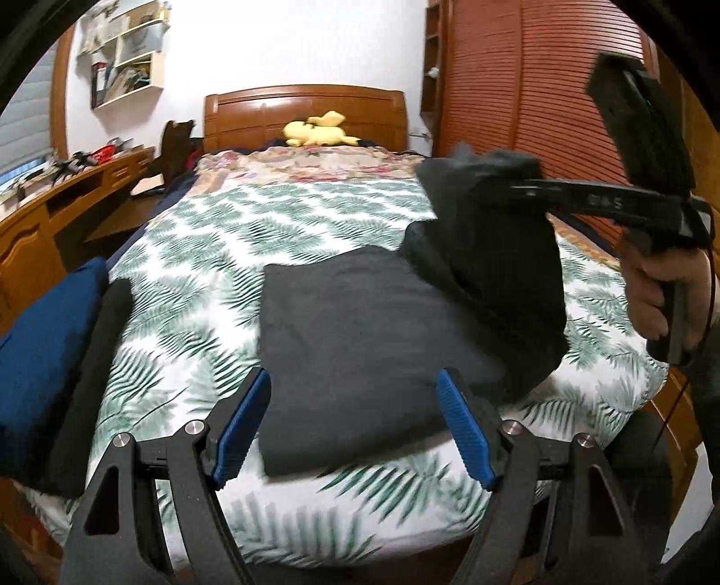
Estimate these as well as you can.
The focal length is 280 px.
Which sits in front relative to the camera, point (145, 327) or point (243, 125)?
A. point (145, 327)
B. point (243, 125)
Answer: A.
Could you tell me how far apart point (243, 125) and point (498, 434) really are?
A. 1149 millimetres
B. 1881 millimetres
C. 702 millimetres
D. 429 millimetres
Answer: B.
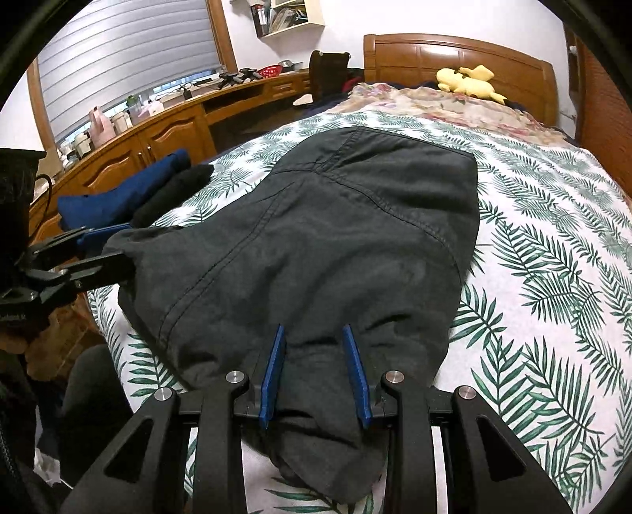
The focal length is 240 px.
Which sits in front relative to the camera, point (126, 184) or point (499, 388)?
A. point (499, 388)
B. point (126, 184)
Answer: A.
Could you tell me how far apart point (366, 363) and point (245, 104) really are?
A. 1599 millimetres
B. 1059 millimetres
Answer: A.
